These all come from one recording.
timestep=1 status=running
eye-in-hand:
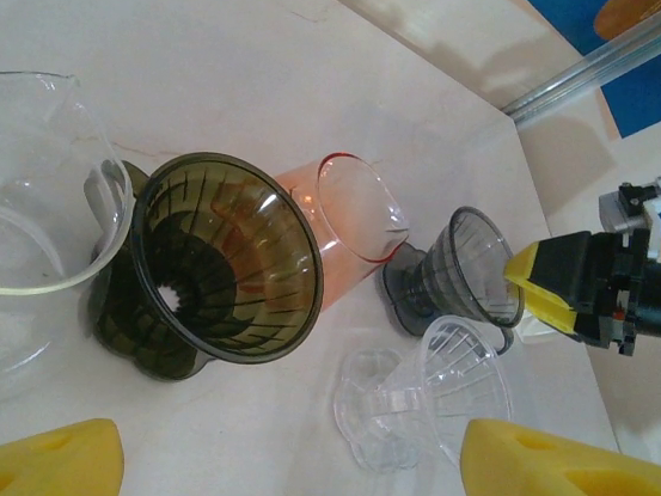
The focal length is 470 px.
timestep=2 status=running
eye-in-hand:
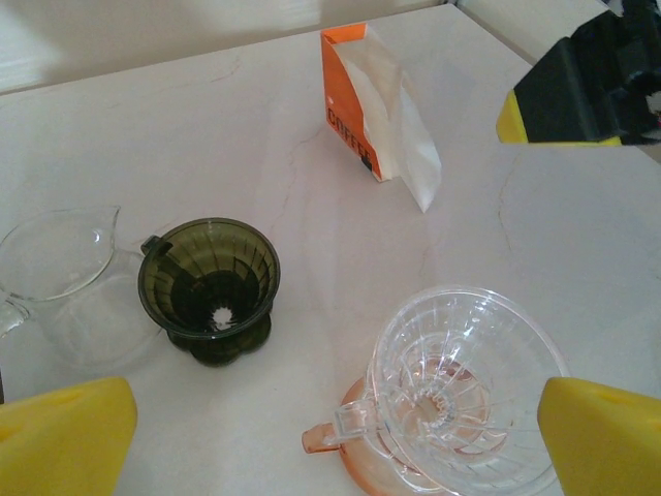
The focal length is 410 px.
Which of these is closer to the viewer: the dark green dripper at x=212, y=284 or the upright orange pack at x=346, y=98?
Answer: the dark green dripper
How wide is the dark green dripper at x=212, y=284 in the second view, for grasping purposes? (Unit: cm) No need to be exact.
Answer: 10cm
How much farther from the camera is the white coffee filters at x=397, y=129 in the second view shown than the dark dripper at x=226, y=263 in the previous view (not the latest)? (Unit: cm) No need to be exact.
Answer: 15cm
